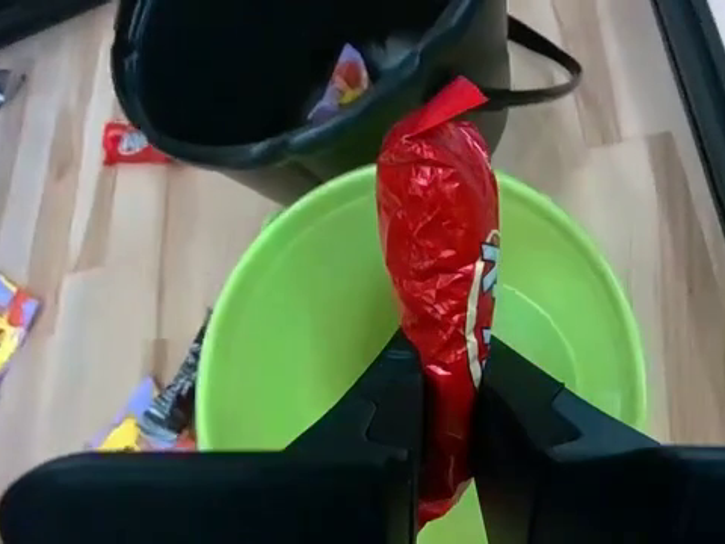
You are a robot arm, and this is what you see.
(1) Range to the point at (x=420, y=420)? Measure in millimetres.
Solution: 74 mm
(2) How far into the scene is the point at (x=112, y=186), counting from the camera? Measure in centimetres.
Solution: 41.7 cm
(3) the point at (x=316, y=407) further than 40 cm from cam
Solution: No
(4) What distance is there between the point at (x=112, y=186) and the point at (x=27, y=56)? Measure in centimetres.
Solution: 23.5 cm
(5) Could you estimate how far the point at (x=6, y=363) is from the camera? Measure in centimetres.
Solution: 40.2 cm
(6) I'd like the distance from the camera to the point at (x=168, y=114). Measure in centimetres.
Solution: 22.1 cm
